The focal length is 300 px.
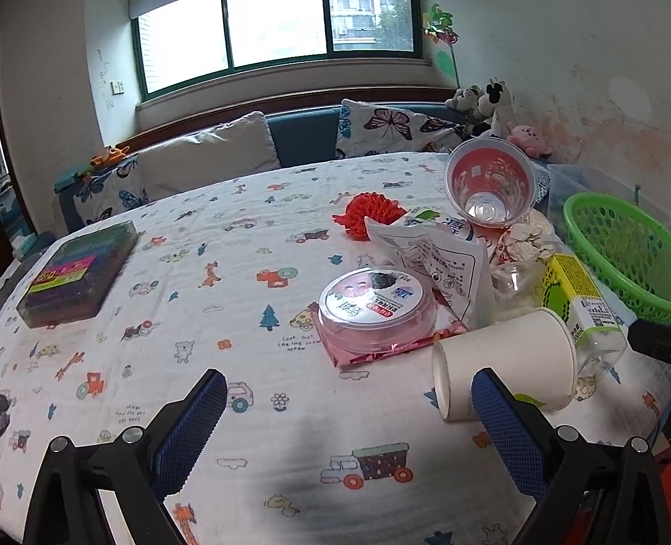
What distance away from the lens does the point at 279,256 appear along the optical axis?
35.6cm

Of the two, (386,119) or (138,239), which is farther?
(386,119)

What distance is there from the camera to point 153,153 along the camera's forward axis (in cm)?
105.6

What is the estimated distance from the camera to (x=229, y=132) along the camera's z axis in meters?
1.109

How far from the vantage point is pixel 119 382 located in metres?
0.219

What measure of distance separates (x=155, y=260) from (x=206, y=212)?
0.464 ft

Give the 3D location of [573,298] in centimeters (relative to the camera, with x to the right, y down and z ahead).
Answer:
(18.5, 1.8, 18.1)

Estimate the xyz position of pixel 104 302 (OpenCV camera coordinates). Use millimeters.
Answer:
(-320, 36, 328)

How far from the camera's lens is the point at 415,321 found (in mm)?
200

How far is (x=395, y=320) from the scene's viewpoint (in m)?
0.199

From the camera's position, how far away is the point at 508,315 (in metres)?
0.213

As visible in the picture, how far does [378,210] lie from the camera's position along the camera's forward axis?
338 mm

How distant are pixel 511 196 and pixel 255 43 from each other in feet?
7.050

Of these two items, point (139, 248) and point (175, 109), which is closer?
point (139, 248)

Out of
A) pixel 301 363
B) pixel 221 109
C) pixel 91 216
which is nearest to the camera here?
pixel 301 363

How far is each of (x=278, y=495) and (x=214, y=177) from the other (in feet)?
3.930

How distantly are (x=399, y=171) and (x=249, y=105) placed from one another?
4.141 feet

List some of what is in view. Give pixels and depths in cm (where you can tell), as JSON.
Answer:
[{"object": "pink lidded tub", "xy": [377, 306], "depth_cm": 21.6}, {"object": "yellow label", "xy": [578, 306], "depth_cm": 17.3}, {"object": "white paper cup", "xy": [505, 365], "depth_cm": 14.7}, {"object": "red paper flower", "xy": [372, 213]}, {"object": "tipped red noodle cup", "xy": [490, 188], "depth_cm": 27.4}, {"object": "green basket", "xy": [628, 252]}]
